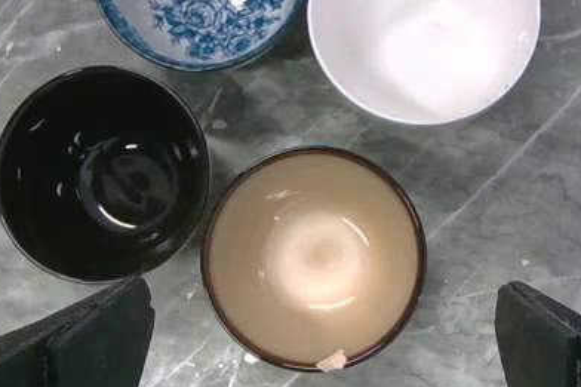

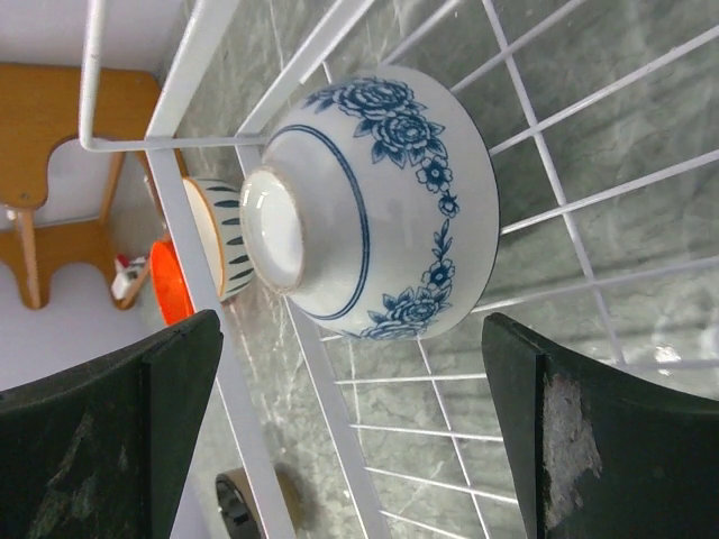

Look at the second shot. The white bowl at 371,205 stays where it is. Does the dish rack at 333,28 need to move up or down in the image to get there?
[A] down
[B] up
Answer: A
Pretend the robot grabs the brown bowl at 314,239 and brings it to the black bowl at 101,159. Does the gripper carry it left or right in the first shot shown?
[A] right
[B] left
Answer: B
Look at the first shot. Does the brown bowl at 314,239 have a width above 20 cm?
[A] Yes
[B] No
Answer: B
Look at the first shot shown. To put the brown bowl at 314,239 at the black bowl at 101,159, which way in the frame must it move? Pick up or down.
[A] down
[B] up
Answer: B
